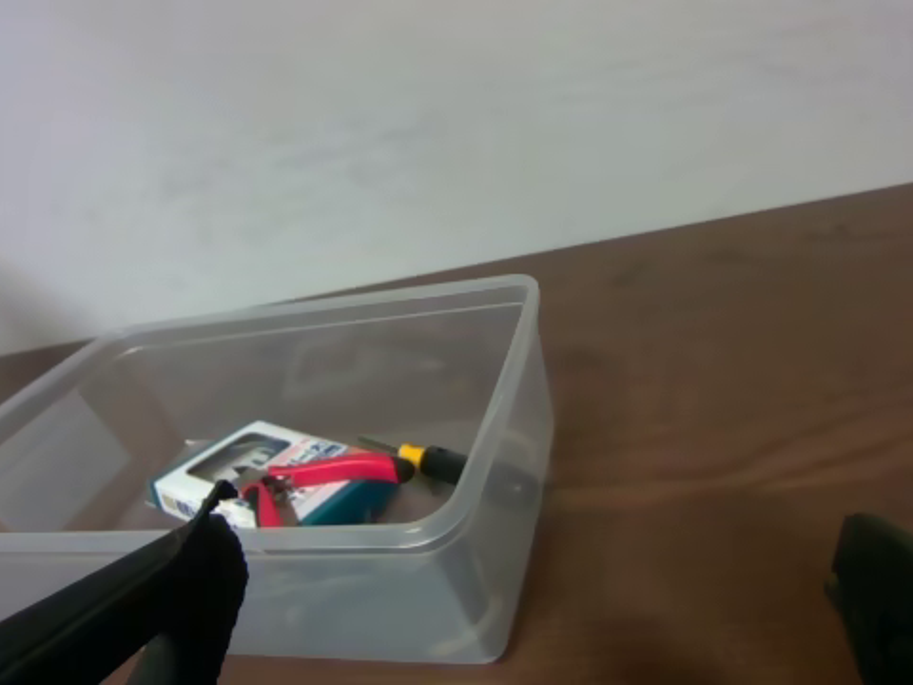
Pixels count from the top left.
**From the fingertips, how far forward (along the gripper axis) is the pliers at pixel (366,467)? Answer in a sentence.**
Moving straight along its axis, the tool tip reaches the level of the pliers at pixel (366,467) after 21.6 centimeters.

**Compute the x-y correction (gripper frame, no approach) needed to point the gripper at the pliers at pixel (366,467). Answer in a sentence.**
To line the gripper up with the pliers at pixel (366,467) in its own frame, it should move 9.6 centimeters left and 14.0 centimeters down.

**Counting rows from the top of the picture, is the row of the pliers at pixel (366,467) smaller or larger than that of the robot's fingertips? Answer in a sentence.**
The row number is smaller for the pliers at pixel (366,467).

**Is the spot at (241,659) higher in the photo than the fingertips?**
No.

